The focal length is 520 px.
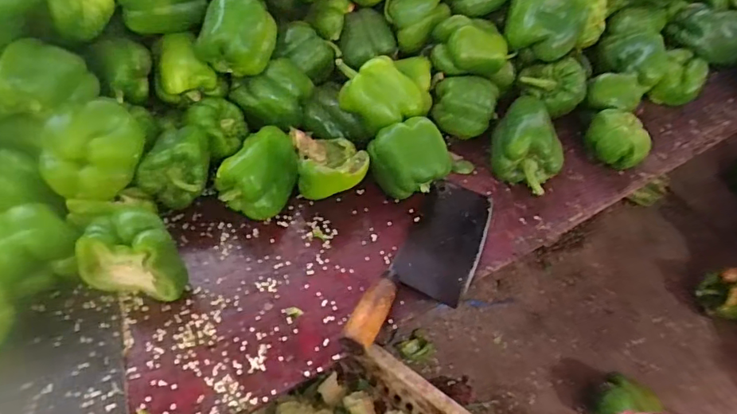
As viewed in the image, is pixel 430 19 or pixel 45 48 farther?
pixel 430 19

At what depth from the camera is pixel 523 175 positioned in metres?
0.685

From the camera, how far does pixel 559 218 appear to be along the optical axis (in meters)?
0.677

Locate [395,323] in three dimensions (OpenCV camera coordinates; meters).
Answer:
(0.030, 0.125, 0.558)

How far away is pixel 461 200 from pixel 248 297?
0.299m

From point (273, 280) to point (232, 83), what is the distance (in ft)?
0.941

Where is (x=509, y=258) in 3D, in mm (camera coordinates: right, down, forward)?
(173, 63, 635)

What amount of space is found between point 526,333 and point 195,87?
2.202ft

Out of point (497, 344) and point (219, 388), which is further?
point (497, 344)

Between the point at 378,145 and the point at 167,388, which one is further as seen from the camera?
the point at 378,145

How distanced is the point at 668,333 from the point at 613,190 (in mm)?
361

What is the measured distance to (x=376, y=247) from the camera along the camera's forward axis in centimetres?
62.4

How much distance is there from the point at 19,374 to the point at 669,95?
0.994m

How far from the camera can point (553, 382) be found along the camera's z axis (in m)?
0.858

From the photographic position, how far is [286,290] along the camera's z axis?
1.888ft

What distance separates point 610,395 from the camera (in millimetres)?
785

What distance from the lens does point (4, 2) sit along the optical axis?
49.6 centimetres

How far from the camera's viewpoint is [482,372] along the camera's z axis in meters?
0.872

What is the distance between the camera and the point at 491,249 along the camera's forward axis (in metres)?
0.639

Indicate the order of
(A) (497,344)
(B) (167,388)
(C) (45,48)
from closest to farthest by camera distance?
1. (B) (167,388)
2. (C) (45,48)
3. (A) (497,344)

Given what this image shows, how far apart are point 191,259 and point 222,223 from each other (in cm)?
6.2

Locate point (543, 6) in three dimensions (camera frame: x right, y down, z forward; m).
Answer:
(0.239, -0.274, 0.708)

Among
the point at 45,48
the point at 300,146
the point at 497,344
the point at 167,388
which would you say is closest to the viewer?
the point at 167,388
